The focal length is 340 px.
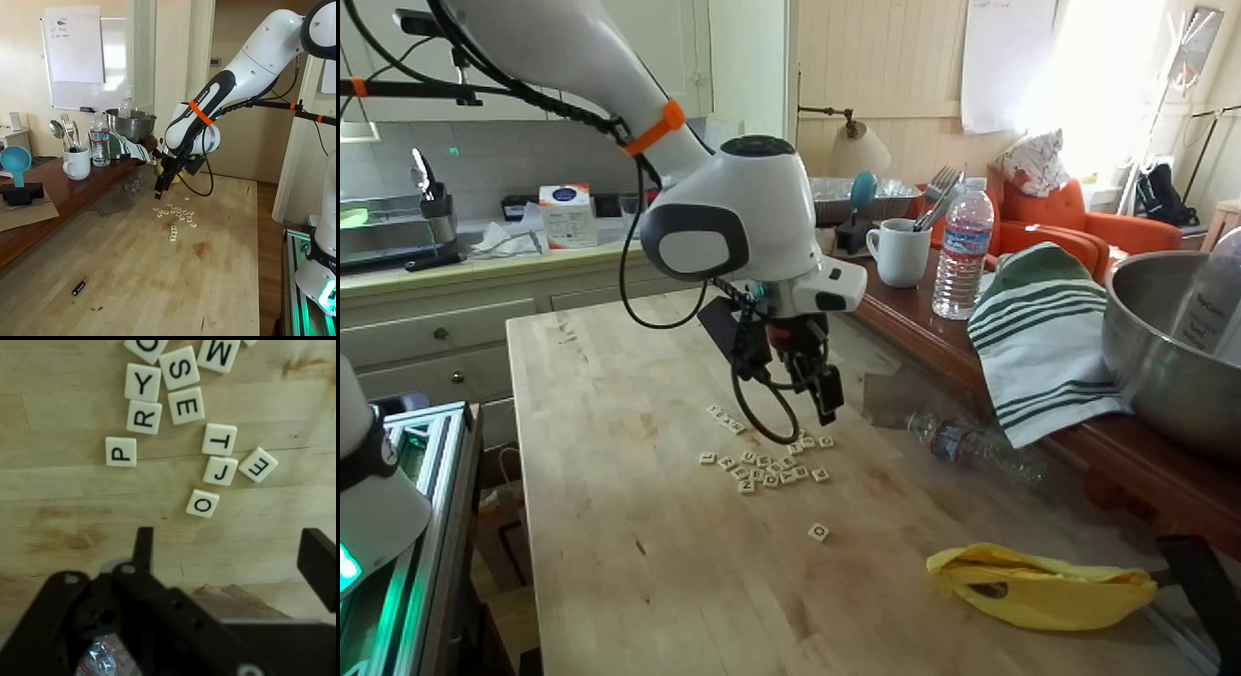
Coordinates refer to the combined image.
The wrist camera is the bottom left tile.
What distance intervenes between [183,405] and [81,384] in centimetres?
5.8

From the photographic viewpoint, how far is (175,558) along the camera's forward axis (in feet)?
0.874

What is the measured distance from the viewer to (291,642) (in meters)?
0.088

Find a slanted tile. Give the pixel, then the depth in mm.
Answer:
(258,464), 218 mm

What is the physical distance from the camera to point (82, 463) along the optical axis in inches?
8.58

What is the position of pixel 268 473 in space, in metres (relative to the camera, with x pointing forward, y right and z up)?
(0.222, 0.065, 0.022)

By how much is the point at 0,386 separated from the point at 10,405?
11 millimetres

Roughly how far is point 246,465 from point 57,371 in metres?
0.124

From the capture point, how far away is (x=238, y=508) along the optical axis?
243mm

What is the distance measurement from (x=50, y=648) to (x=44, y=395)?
15.3 centimetres

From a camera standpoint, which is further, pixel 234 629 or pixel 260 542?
pixel 260 542

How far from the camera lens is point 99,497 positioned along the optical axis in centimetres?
23.3

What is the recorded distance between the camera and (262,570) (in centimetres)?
27.7

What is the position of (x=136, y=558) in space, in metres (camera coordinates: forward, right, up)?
(0.129, -0.012, -0.019)

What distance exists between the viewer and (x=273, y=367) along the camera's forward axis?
19.0 cm

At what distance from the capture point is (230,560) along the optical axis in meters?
0.270

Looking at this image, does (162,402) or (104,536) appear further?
(104,536)

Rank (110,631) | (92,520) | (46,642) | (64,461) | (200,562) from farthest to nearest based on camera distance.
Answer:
(200,562)
(92,520)
(64,461)
(110,631)
(46,642)
